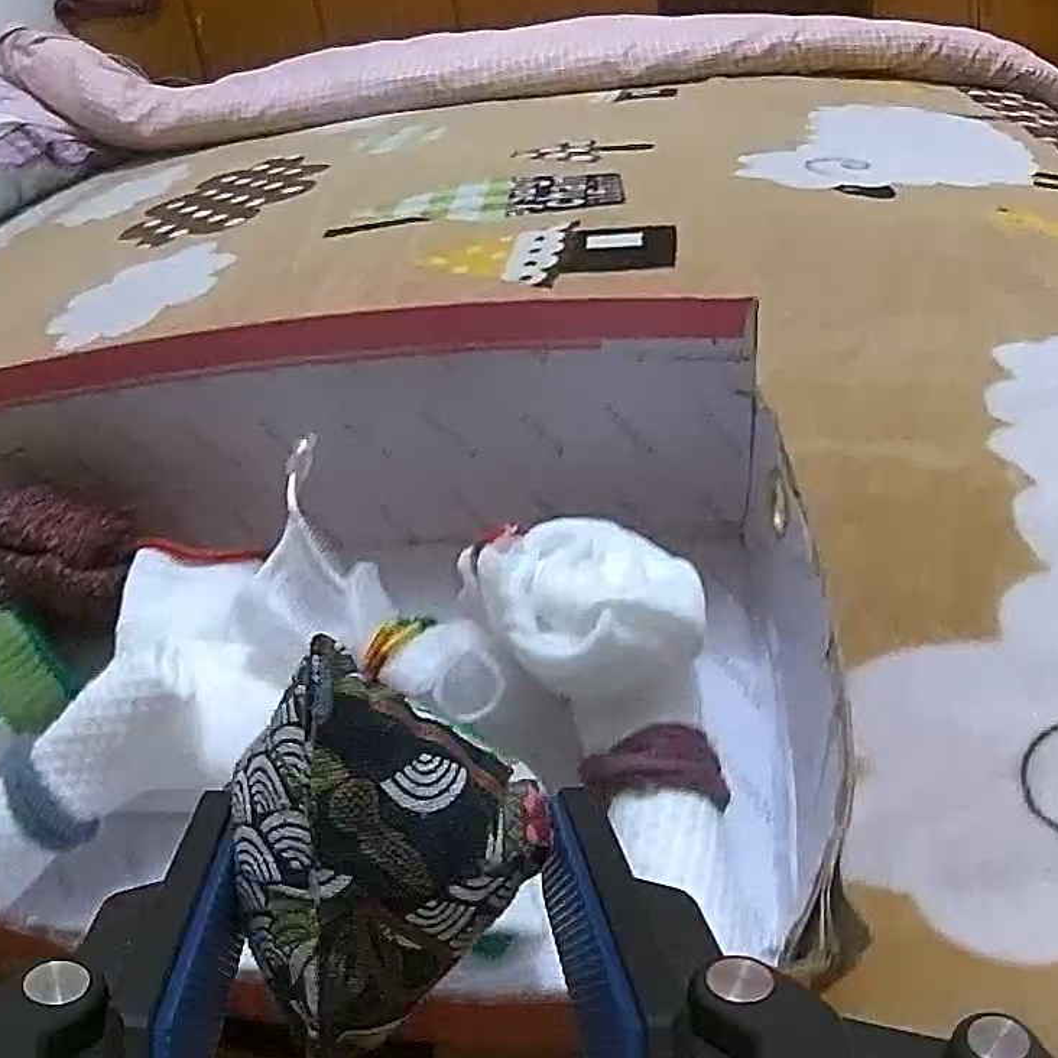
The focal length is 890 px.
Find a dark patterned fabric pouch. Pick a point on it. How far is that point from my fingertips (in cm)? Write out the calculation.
Where the fingertips would meet: at (413, 832), depth ≈ 12.9 cm
Dark patterned fabric pouch: at (383, 837), depth ≈ 9.5 cm
Ahead = object depth - fingertip depth = 9.5 - 12.9 = -3.4 cm
Right of the fingertips ≈ -0.4 cm
Down from the fingertips ≈ -0.9 cm
Total distance = √(ahead² + right² + down²) = √((-3.4)² + (-0.4)² + (-0.9)²) = 3.5 cm
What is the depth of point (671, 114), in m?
0.80
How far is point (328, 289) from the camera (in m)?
0.56
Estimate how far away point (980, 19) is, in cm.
152.0
